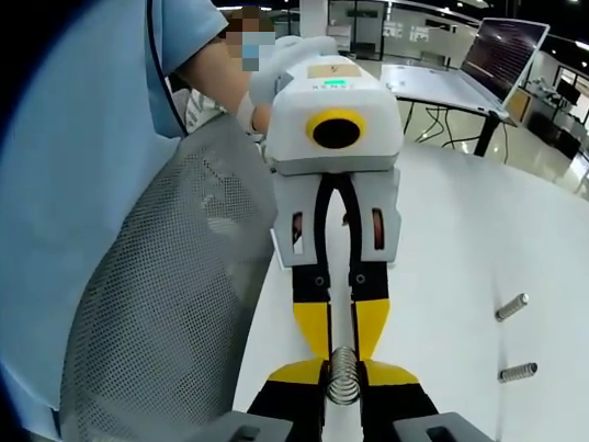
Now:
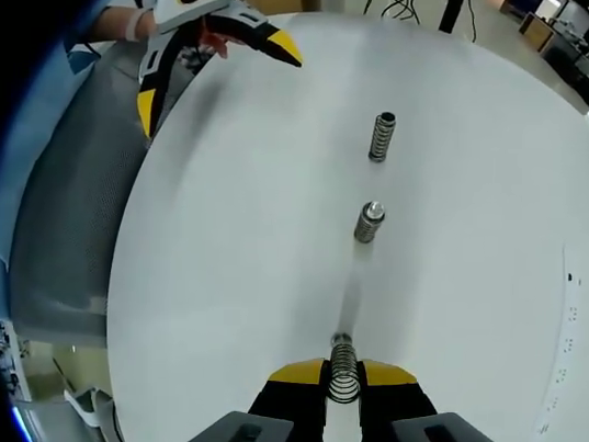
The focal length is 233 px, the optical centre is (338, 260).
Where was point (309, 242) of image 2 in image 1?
[472, 393]
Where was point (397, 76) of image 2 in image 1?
[487, 230]
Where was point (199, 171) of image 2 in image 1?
hidden
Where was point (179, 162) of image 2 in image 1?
hidden
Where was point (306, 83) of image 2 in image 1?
[429, 243]
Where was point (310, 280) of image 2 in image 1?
[475, 418]
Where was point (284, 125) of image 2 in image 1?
[430, 292]
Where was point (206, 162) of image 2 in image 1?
hidden
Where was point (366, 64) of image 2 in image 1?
[463, 217]
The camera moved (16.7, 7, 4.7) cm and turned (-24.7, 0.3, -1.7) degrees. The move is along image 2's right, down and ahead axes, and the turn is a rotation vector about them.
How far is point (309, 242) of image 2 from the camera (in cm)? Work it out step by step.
In image 1: (472, 393)
Lens distortion: too large to triangulate
Depth: about 19.2 cm
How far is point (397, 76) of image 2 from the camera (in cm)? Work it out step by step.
In image 1: (487, 230)
Lens distortion: too large to triangulate
Depth: about 22.9 cm
